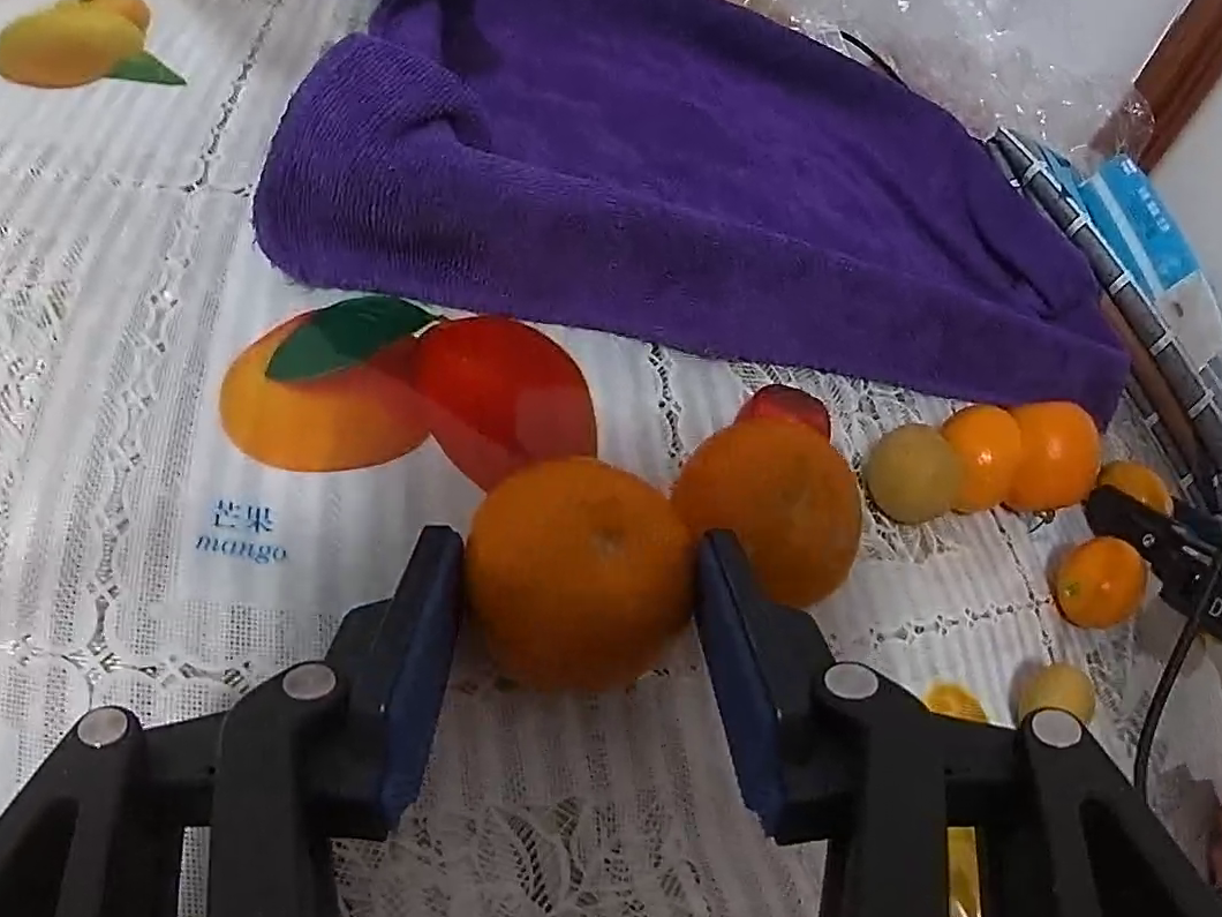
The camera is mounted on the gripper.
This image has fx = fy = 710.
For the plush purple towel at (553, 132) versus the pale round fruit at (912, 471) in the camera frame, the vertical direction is up.
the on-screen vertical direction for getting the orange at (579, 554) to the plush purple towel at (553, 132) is up
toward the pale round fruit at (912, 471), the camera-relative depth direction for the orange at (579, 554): farther
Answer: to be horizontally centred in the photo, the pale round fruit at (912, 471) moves left.
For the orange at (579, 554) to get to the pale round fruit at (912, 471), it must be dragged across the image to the right.
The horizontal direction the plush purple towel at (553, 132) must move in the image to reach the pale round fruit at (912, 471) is right.
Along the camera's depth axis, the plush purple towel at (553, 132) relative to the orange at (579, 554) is farther.
